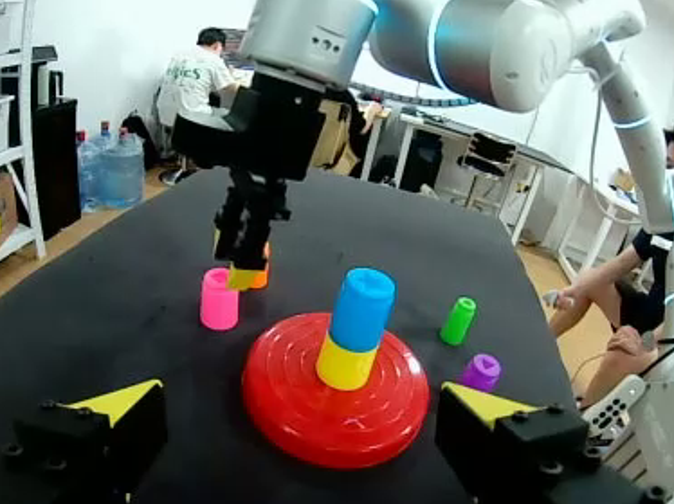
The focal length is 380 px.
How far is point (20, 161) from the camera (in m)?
1.399
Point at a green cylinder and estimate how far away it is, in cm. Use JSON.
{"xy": [460, 317], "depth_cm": 40.0}
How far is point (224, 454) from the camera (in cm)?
25.8
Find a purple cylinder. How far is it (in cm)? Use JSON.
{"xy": [482, 375], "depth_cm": 30.9}
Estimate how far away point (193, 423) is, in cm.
27.7
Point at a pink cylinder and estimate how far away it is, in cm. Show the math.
Location: (220, 303)
Opposite edges: (218, 269), (218, 330)
Span in the image = 330 - 269 = 61 px
Physical span ≈ 6.4 cm
Distance from the camera = focal length × physical span / span in the image = 380 × 6.4 / 61 = 39.9 cm
